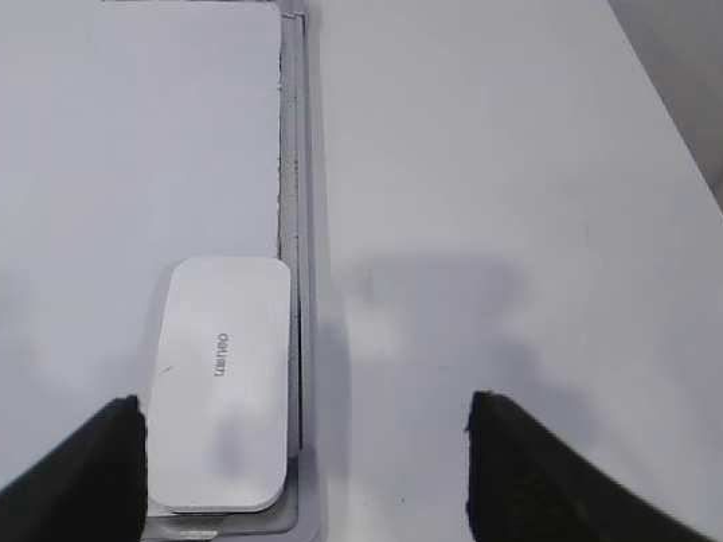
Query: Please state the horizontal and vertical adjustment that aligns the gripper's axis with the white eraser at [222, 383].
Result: Shift 0.035 m to the left and 0.082 m down.
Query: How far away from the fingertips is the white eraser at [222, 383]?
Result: I estimate 0.176 m.
